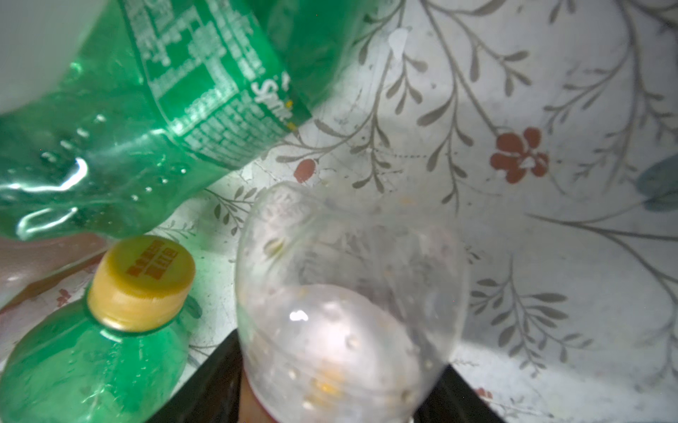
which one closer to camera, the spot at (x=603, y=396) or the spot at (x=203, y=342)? The spot at (x=603, y=396), it seems.
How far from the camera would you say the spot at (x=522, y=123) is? I'd estimate 82 mm.
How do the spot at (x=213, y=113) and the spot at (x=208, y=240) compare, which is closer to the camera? Pretty sure it's the spot at (x=213, y=113).
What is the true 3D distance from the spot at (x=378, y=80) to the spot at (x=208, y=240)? It comes to 103 mm.
